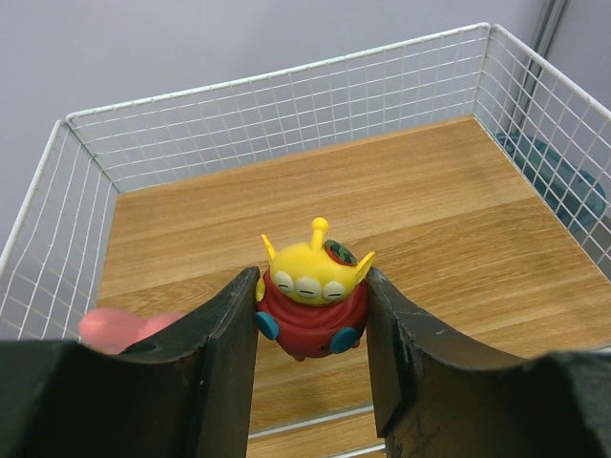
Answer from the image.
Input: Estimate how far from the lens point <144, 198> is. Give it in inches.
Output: ~11.2 inches
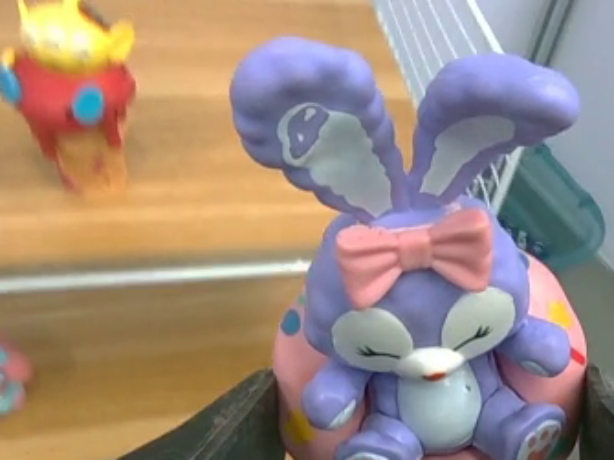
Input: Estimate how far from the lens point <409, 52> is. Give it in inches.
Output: ~14.9 inches
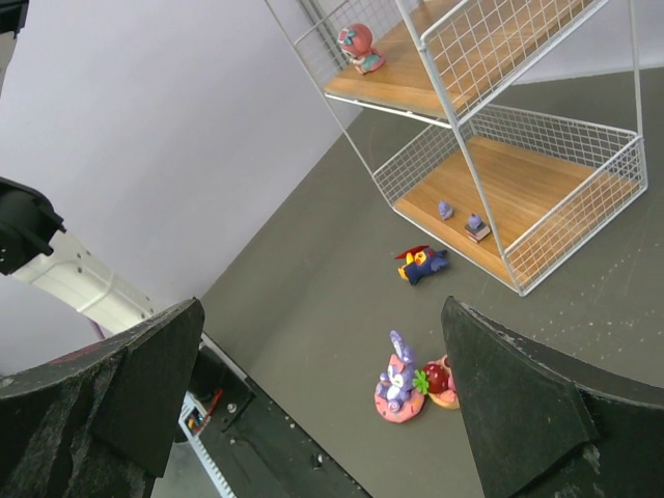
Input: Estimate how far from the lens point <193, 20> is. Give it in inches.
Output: ~32.2 inches
